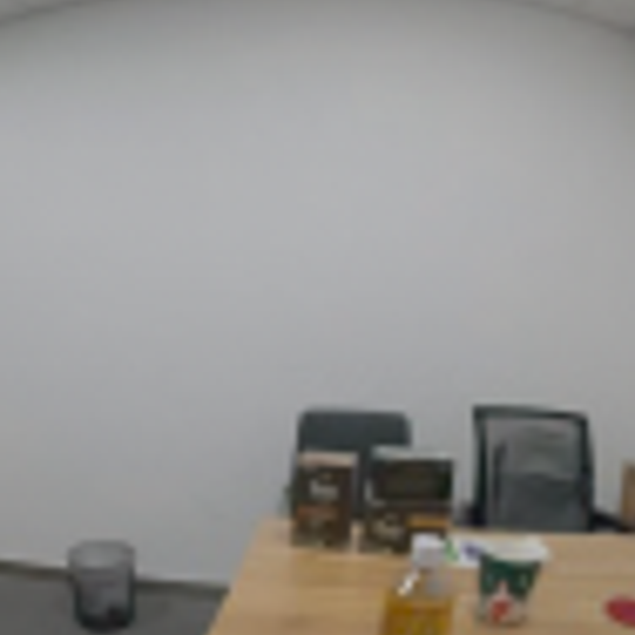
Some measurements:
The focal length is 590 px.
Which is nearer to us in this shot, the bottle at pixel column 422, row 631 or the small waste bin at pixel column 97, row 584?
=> the bottle
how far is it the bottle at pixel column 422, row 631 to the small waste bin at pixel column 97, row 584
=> approximately 1.7 meters
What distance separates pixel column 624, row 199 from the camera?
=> approximately 2.1 meters
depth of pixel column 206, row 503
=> approximately 2.1 meters
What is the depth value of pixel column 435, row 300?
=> approximately 2.1 meters
